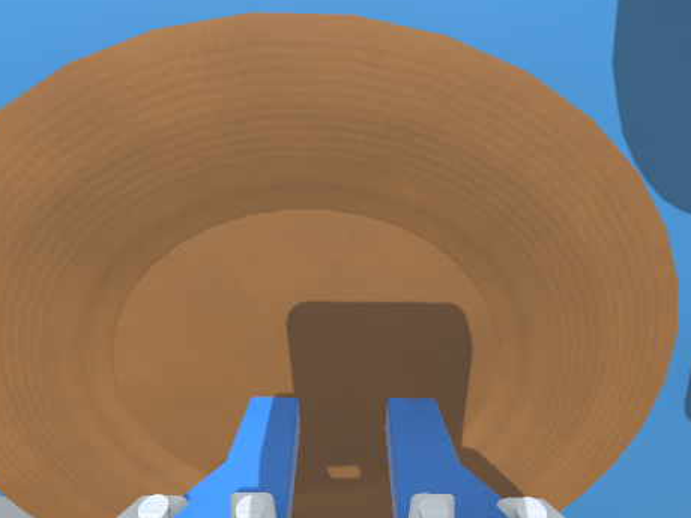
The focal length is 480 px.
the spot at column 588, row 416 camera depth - 12.3 cm.
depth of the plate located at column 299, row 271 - 10.6 cm.
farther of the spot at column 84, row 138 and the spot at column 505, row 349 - The spot at column 505, row 349.
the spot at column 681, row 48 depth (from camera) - 8.9 cm.
